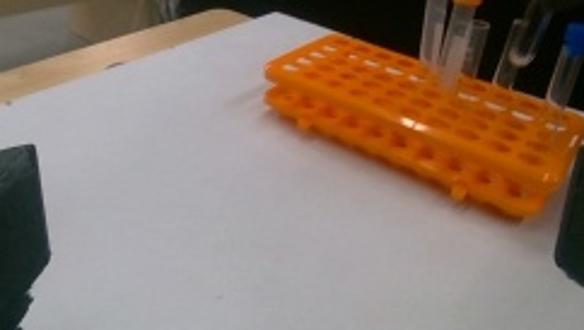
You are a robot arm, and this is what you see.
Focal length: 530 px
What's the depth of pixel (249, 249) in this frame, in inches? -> roughly 13.2 inches
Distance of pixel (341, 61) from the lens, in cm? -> roughly 48.4 centimetres
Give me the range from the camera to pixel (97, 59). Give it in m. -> roughly 0.584 metres
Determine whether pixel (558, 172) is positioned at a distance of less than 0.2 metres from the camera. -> no
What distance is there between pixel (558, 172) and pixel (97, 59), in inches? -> roughly 18.7 inches
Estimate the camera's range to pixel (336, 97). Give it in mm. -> roughly 424 millimetres
